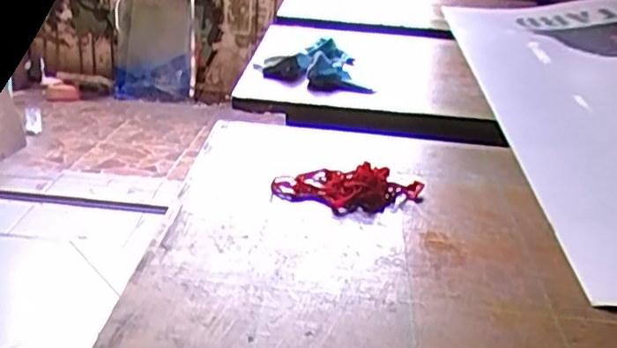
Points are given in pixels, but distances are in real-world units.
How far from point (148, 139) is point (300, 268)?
2543 millimetres

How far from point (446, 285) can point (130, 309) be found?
0.22m

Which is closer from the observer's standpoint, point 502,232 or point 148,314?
point 148,314

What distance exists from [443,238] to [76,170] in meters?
2.26

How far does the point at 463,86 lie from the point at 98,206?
168.1 cm

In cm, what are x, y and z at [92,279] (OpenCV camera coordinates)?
(-66.8, 32.7, 196.6)

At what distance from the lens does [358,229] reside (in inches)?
20.99

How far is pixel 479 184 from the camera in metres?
0.62

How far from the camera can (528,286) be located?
0.47 meters

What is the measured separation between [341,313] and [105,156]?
93.53 inches

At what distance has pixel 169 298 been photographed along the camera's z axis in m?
0.43

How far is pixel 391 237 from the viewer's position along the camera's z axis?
0.52m

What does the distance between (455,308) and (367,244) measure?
9.4 centimetres

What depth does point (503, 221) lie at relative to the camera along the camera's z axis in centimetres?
55.9

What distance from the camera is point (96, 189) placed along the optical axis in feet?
7.81

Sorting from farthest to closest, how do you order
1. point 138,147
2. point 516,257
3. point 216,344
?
point 138,147
point 516,257
point 216,344

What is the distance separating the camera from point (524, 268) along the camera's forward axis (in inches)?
19.31

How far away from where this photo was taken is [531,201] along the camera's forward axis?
60.9 cm

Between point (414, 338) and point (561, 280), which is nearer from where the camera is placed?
point (414, 338)

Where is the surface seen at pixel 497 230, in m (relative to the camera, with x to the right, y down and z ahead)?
(0.162, 0.048, 0.545)

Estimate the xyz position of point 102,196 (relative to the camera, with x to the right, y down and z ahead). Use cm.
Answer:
(-76.2, 8.3, 234.9)

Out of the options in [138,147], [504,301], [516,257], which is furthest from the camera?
[138,147]

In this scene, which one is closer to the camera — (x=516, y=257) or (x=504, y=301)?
(x=504, y=301)
